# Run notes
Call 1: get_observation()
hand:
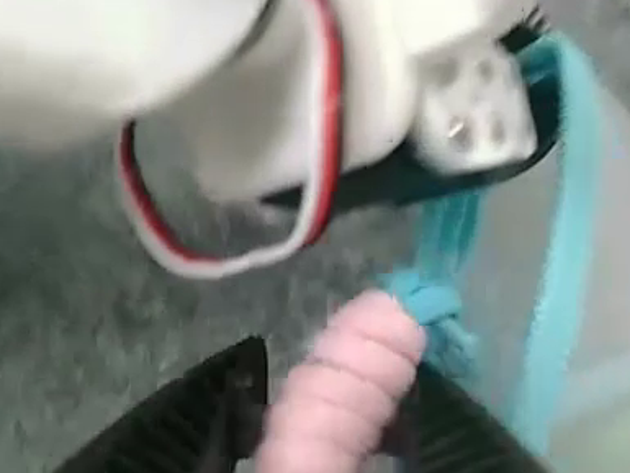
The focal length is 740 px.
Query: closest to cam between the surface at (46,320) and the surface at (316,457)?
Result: The surface at (316,457).
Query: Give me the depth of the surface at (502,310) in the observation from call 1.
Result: ~269 mm.
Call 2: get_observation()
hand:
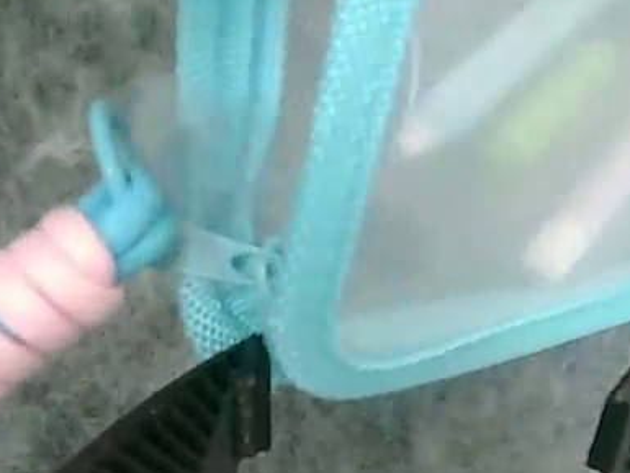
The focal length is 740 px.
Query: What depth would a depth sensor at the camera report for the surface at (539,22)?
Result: ~202 mm.
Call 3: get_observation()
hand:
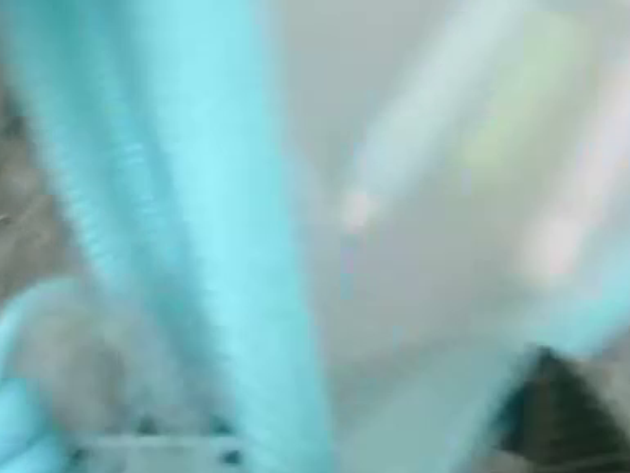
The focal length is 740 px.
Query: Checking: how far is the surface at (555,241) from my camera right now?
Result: ~181 mm.
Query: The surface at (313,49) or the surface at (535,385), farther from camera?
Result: The surface at (313,49).
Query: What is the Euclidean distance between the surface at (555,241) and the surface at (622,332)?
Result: ~50 mm.
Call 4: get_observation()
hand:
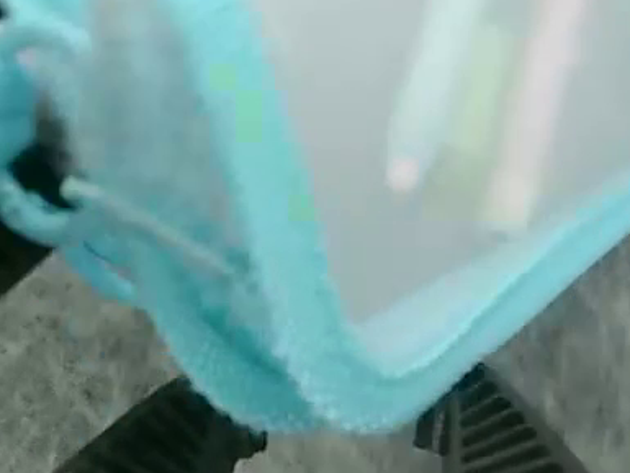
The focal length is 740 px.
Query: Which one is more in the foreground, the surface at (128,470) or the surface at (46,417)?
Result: The surface at (128,470).
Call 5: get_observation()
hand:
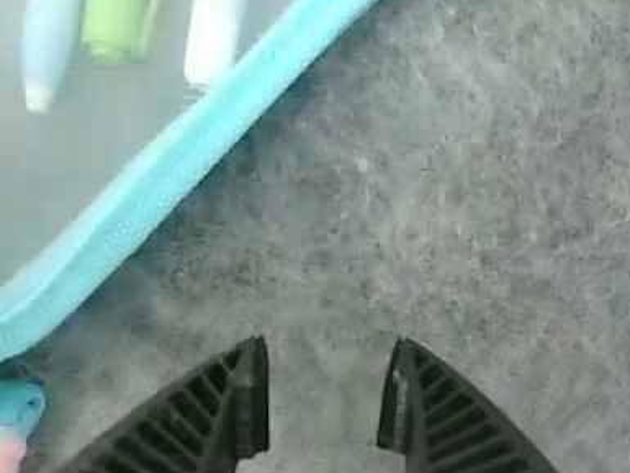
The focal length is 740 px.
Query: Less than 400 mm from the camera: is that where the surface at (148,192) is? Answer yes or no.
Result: Yes.
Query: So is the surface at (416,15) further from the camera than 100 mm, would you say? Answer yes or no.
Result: Yes.
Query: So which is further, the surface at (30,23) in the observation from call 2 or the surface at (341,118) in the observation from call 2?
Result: The surface at (30,23) in the observation from call 2.
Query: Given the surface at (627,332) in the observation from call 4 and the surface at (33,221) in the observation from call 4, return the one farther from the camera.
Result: The surface at (627,332) in the observation from call 4.
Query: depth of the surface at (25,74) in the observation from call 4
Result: ~87 mm.
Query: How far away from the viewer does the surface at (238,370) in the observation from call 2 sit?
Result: ~119 mm.
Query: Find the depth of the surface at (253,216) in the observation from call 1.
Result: ~247 mm.
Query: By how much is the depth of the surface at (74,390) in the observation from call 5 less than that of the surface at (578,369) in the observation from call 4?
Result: 51 mm.
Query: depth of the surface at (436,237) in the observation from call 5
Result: ~184 mm.
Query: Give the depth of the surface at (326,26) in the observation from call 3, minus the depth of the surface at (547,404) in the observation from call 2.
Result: -42 mm.
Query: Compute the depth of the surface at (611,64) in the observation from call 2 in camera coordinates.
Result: ~214 mm.
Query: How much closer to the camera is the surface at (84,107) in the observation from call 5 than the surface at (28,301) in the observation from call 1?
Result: 55 mm.
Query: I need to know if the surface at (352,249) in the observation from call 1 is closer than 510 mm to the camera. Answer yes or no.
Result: Yes.
